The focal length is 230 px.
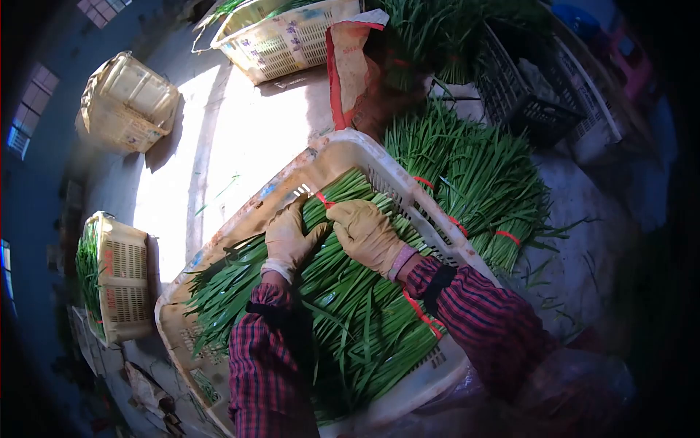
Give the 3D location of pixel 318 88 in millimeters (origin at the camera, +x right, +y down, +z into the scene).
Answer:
(-109, -563, 899)

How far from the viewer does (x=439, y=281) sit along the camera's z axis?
28.5 centimetres

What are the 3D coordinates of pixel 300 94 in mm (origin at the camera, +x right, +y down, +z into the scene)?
(-194, -542, 908)

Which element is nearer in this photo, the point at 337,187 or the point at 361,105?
the point at 337,187

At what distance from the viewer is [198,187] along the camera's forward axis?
89.2 centimetres

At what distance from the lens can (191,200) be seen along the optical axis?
88.9 cm

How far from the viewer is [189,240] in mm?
840

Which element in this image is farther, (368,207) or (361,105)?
(361,105)

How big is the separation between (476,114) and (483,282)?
760mm

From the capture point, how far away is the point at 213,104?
102.4 centimetres

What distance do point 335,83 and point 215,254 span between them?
0.51m

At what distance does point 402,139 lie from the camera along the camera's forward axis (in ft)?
2.17

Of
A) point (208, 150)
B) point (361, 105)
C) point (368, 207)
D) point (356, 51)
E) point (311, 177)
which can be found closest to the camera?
point (368, 207)

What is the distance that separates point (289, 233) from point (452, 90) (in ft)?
2.78

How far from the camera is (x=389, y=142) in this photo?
678 millimetres

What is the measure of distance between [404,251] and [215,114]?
3.862 ft

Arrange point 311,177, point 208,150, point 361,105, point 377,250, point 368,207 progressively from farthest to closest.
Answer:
1. point 208,150
2. point 361,105
3. point 311,177
4. point 368,207
5. point 377,250

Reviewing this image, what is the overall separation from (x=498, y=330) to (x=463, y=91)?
910 millimetres

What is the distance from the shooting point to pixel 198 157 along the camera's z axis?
3.102 feet

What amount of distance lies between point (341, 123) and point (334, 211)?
1.211 ft

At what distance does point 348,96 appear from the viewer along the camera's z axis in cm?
59.4

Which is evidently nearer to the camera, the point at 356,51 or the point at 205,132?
the point at 356,51

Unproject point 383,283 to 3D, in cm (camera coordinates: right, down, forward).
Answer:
(7.8, 13.4, 41.5)
